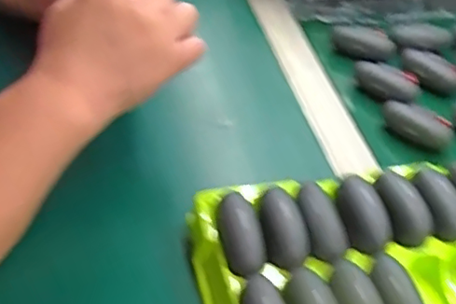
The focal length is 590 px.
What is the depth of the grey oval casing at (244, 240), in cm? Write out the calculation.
Edge pixels: (229, 192), (253, 275)
Real size: about 5.9 cm
Size in pixels = sqrt((253 - 229)^2 + (275 - 192)^2) = 86 px
Distance = focal length * real size / size in pixels = 590 * 5.9 / 86 = 40.5 cm
